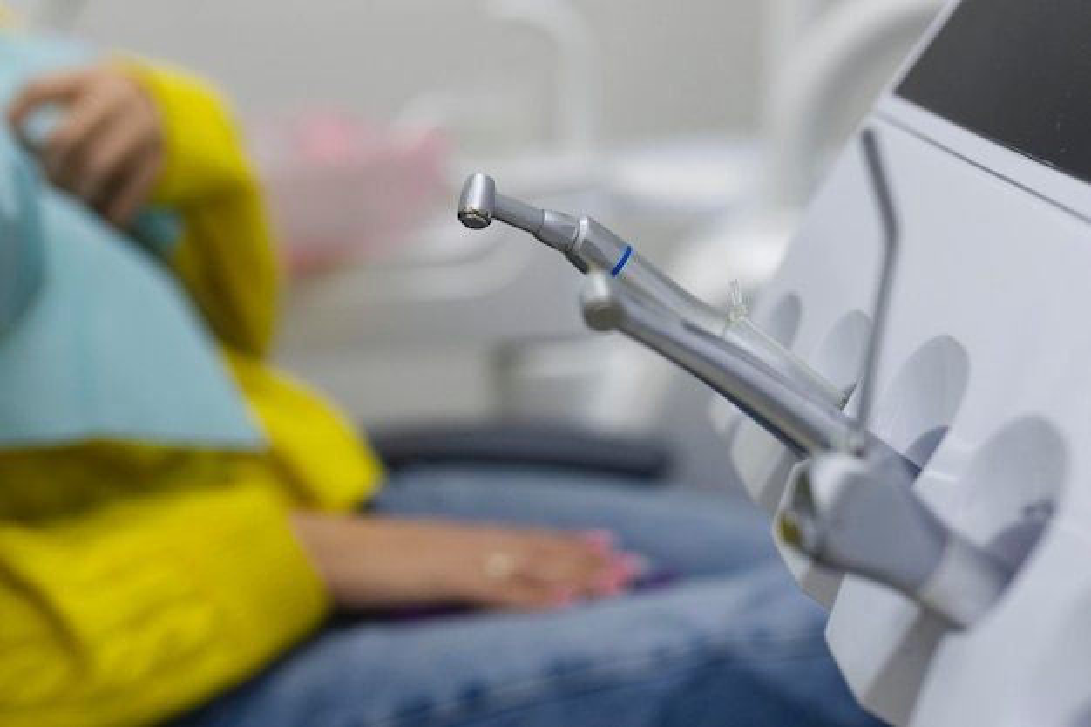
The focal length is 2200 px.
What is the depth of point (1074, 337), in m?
0.603
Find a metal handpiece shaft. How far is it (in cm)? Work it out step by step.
Location: (633, 274)
Edge pixels: (466, 183), (846, 396)
Span in the image = sqrt((846 - 466)^2 + (396 - 183)^2) = 436 px
Actual span ≈ 12.5 cm
Depth = focal length * actual span / span in the image = 2200 * 12.5 / 436 = 63.1 cm
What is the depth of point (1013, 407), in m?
0.608
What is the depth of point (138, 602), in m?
0.926
